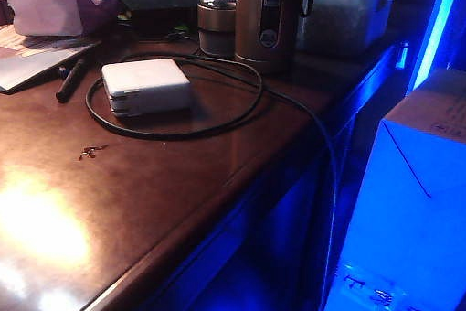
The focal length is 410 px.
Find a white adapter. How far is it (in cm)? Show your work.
Position in the image: (152, 85)
Endpoints: (106, 92), (188, 80)
Size in pixels = sqrt((188 - 106)^2 + (92 - 80)^2) = 83 px
Real size: about 8.0 cm
Depth = focal length * real size / size in pixels = 410 * 8.0 / 83 = 39.5 cm
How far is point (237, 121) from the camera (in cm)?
39.7
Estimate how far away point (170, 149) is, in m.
0.36
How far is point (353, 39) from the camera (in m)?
0.53
